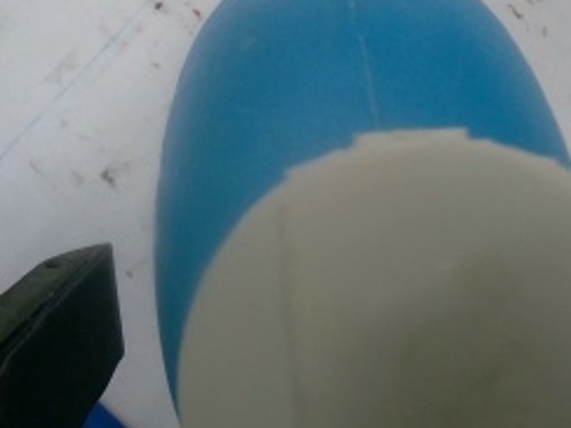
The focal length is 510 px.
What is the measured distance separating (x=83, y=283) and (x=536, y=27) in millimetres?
209

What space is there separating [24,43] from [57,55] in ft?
0.051

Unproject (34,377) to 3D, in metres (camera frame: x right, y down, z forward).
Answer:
(-0.036, 0.023, 0.071)

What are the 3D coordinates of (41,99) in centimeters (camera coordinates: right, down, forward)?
(-10.6, -4.9, 22.1)

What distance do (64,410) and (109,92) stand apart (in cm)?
16.8

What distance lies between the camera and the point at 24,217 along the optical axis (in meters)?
0.222

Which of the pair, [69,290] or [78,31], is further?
[78,31]

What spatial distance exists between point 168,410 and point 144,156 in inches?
4.39

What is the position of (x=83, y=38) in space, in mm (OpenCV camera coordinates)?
(-87, -75, 220)

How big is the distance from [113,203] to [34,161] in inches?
1.57

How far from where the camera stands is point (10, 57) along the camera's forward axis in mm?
222

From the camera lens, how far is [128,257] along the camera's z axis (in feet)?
0.722

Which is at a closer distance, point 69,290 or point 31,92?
point 69,290

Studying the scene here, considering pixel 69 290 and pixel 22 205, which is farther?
pixel 22 205

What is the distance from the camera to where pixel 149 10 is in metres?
0.219

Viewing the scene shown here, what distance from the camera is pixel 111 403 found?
22.0 cm

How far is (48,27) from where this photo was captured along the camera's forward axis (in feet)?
0.725

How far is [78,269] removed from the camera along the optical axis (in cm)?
9.0

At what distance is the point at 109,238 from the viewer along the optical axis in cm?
22.0

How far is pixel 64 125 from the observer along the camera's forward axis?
0.221 meters
